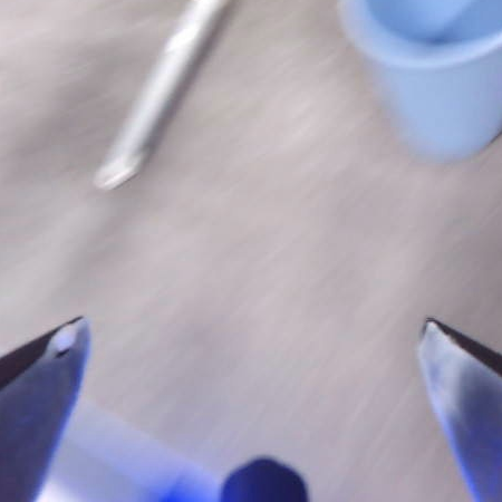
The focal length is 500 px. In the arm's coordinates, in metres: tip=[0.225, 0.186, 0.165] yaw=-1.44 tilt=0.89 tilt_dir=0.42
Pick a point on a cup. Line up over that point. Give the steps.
Cup: at (449, 56)
Where the gripper would land: (349, 409)
Error right in the picture ≈ 0.066 m
Error up in the picture ≈ 0.113 m
Picture right, in the arm's axes = (cos(yaw), sin(yaw)) = (cos(-1.44), sin(-1.44)) = (0.130, -0.991)
Picture up, in the arm's axes = (-sin(yaw), cos(yaw)) = (0.991, 0.130)
Move = error right × picture right + error up × picture up = 0.066 × (0.130, -0.991) + 0.113 × (0.991, 0.130) = (0.121, -0.051) m
Goal = tip + move = (0.225, 0.186) + (0.121, -0.051) = (0.346, 0.135) m
Distance to move = √(0.121² + (-0.051)²) = 0.131 m
Already lined up (within 0.02 m)? 0.131 ≥ 0.02, so no
